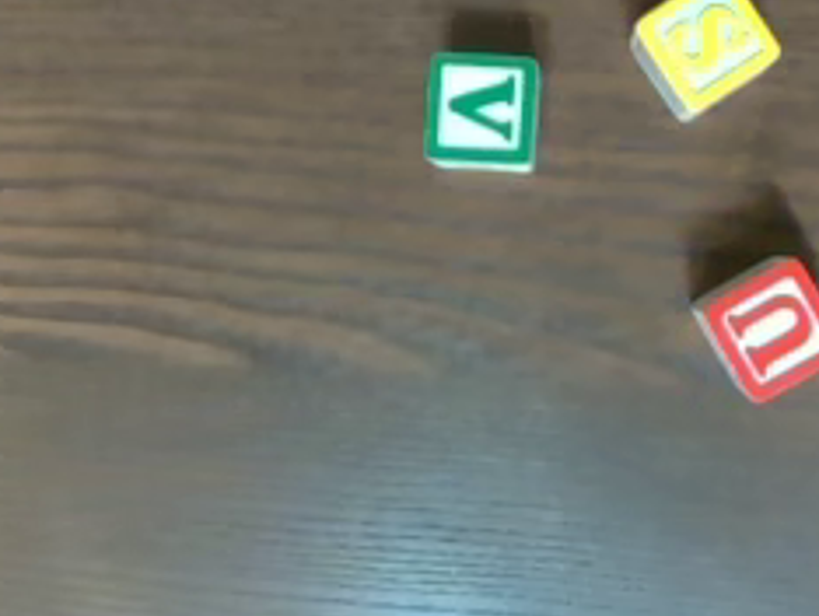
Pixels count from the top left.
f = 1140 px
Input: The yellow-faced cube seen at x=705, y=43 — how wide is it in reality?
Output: 3.4 cm
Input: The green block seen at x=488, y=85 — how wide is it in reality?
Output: 3.0 cm
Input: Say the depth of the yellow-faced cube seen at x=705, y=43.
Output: 31.2 cm
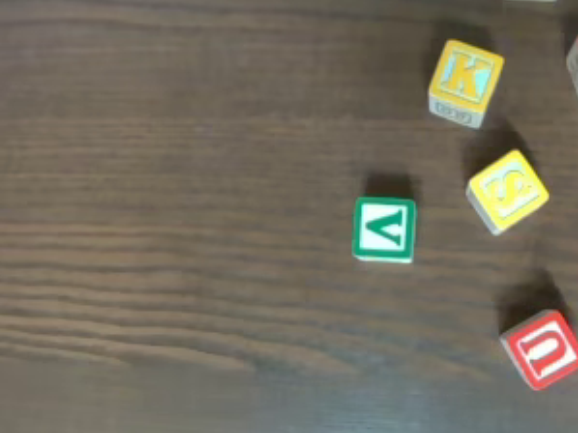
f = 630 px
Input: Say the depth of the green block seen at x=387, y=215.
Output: 31.7 cm
